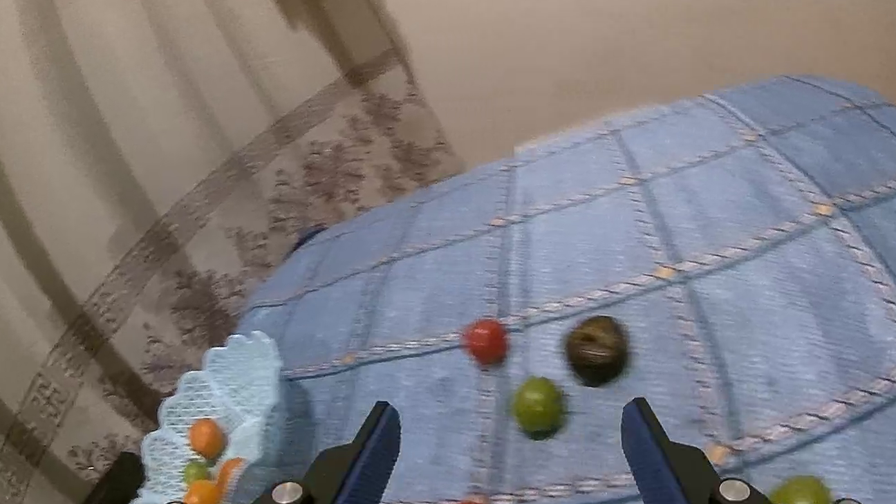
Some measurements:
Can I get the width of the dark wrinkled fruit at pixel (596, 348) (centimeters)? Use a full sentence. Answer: The real-world width of the dark wrinkled fruit at pixel (596, 348) is close to 3.4 cm.
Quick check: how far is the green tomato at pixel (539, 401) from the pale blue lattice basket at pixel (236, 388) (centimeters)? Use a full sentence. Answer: In the real scene, the green tomato at pixel (539, 401) and the pale blue lattice basket at pixel (236, 388) are separated by 30.3 cm, point to point.
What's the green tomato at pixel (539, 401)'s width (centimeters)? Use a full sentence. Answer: To fit around the green tomato at pixel (539, 401), the fingers should spread 2.7 cm.
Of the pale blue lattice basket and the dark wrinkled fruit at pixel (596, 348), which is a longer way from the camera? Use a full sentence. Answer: Given the pale blue lattice basket and the dark wrinkled fruit at pixel (596, 348), the farther one from the lens is the pale blue lattice basket.
